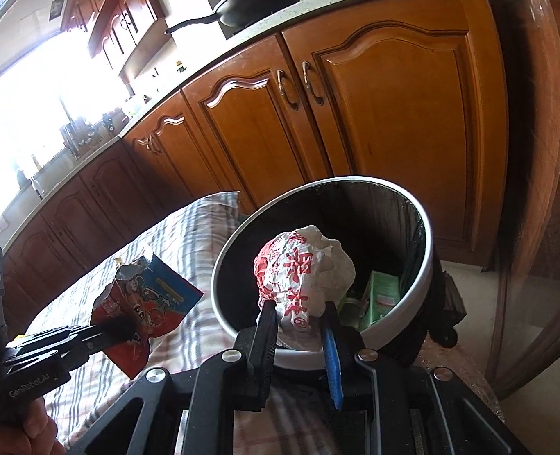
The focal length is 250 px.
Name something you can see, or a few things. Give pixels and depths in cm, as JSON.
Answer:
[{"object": "wrapper", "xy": [143, 306], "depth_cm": 16.0}, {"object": "bin", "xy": [422, 285], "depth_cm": 14.0}]

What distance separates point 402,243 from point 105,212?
5.433 ft

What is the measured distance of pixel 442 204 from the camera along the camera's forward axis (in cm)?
52.9

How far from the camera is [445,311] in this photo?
0.578 ft

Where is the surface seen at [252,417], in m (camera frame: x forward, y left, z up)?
(0.135, 0.021, -0.127)

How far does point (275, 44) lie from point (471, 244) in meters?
0.708

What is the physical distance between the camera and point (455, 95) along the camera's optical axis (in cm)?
34.9

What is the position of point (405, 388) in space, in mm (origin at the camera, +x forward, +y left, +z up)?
(59, -38, -49)

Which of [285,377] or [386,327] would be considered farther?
[285,377]

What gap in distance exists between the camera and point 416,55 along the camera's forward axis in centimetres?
34.3

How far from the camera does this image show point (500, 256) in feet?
1.813

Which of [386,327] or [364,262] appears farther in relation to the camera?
[364,262]

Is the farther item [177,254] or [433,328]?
[177,254]

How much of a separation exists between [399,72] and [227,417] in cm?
55.0

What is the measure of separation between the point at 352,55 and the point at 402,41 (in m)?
0.114

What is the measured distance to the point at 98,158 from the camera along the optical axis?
1247 mm

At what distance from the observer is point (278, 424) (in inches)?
5.30

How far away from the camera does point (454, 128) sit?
15.56 inches
